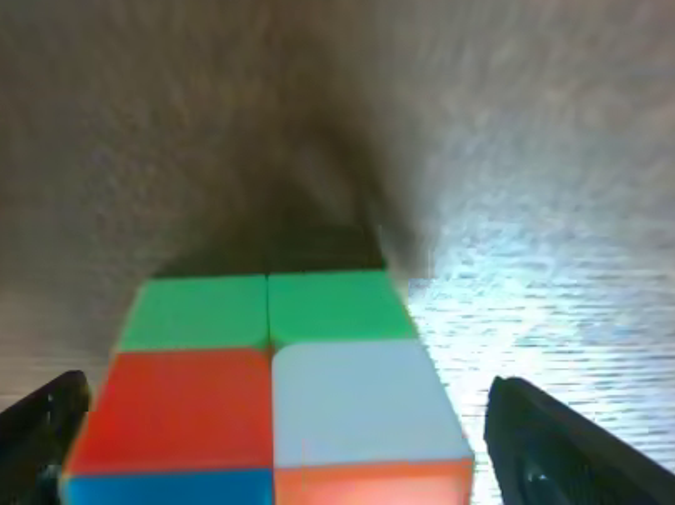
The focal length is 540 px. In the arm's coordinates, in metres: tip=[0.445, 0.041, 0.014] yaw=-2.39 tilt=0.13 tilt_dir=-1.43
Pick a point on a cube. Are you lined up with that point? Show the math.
Cube: at (267, 389)
Spot straight below the gripper: (289, 335)
Offset right in the picture ~ -0.005 m
Offset up in the picture ~ 0.015 m (measured in the arm's xy plane; from this camera angle, the point appears below the landing spot)
Picture right, in the arm's axes = (cos(yaw), sin(yaw)) = (cos(-2.39), sin(-2.39)) = (-0.731, -0.683)
Picture up, in the arm's axes = (-sin(yaw), cos(yaw)) = (0.683, -0.731)
Move = offset right * picture right + offset up * picture up = -0.005 * (-0.731, -0.683) + 0.015 * (0.683, -0.731) = (0.014, -0.008) m
Target = tip + move = (0.445, 0.041) + (0.014, -0.008) = (0.459, 0.033) m
Distance to move = sqrt(0.014**2 + (-0.008)**2) = 0.016 m
Lined up (within 0.02 m)? 0.016 < 0.02, so yes
